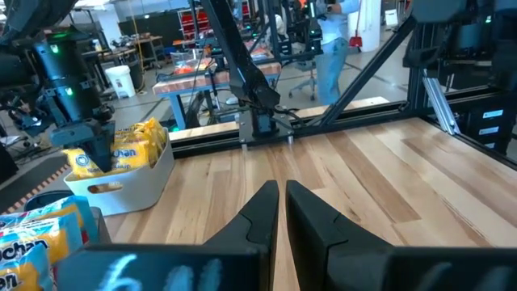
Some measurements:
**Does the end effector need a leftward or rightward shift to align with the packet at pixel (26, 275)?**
Left, judging by the image.

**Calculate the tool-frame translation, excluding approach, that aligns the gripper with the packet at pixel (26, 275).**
Move 0.218 meters left and 0.130 meters down.

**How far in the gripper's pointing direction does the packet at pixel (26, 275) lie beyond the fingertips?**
I'd say 0.081 meters.

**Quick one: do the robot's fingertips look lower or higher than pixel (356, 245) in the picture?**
The robot's fingertips are higher in the picture.

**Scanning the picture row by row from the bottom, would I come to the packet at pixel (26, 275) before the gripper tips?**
Yes.

